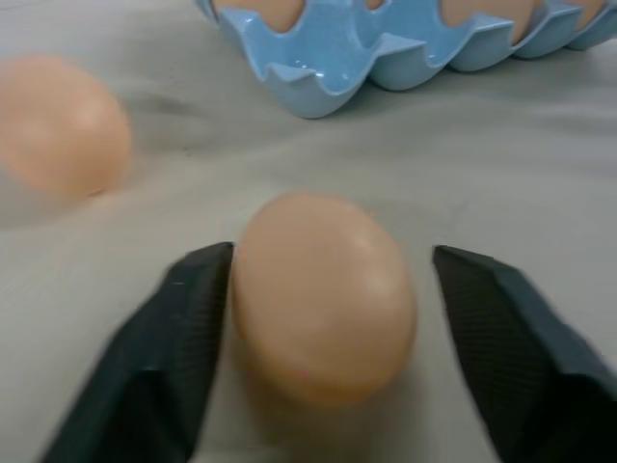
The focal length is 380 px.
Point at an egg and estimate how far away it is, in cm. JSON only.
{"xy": [324, 294], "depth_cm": 7.6}
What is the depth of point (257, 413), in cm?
8.1
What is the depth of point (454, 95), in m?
0.186
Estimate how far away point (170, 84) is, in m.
0.182
